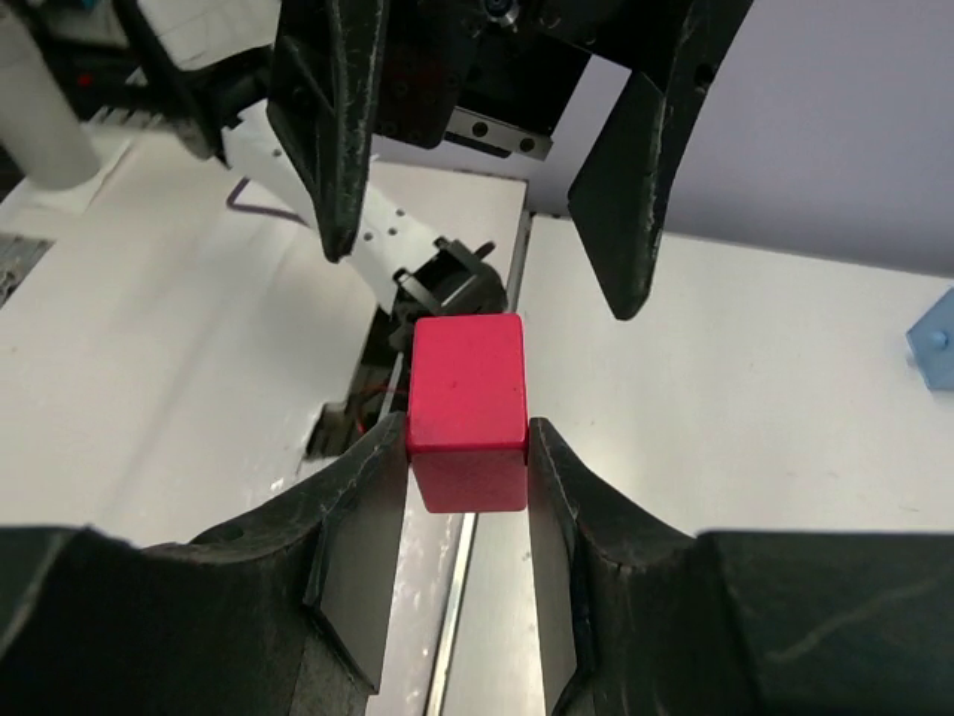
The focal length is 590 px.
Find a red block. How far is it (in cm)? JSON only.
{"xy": [468, 391], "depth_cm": 14.9}
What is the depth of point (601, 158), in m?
0.210
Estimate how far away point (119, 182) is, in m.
0.711
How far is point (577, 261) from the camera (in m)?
0.669
